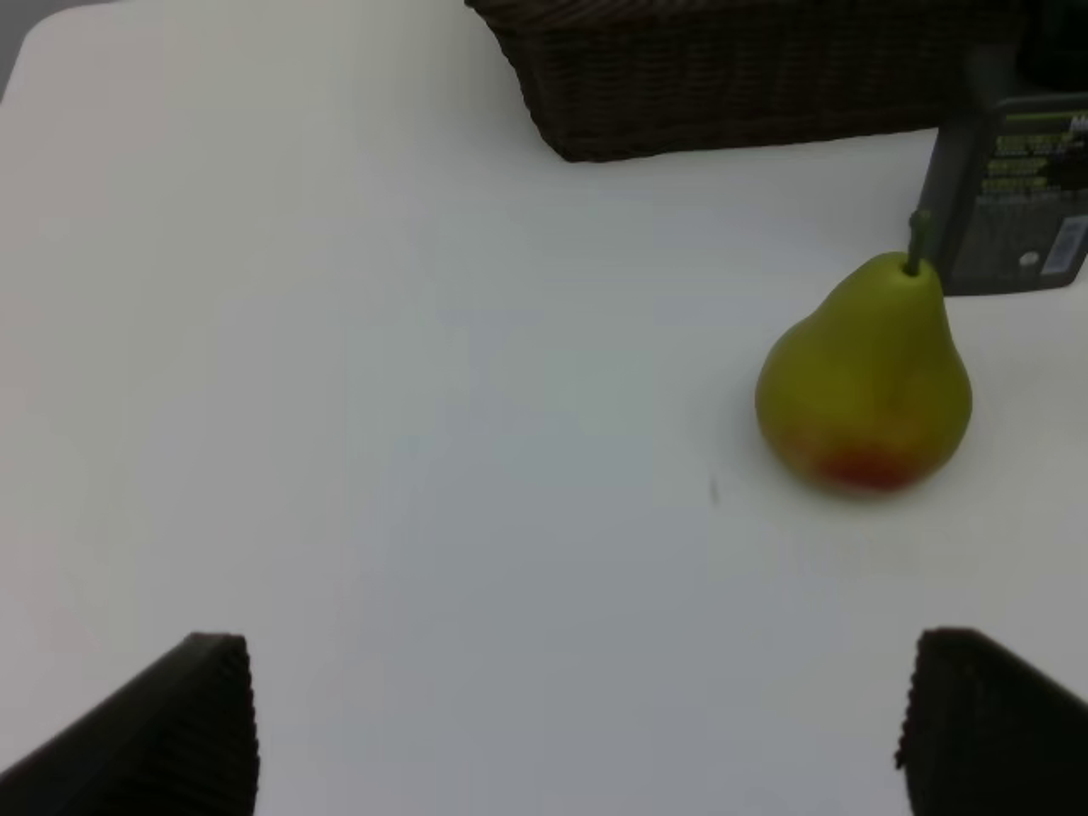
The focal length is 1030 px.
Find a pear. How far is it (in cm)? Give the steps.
Location: (862, 391)
Edge pixels: (823, 303), (956, 448)
Span in the image = sqrt((956 - 823)^2 + (448 - 303)^2) = 197 px
Actual span ≈ 6.5 cm
Depth = focal length * actual span / span in the image = 1030 * 6.5 / 197 = 34.0 cm
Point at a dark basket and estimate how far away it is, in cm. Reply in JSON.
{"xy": [624, 77], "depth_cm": 45.3}
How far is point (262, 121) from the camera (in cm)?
51.4
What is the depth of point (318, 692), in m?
0.33
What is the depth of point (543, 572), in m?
0.35
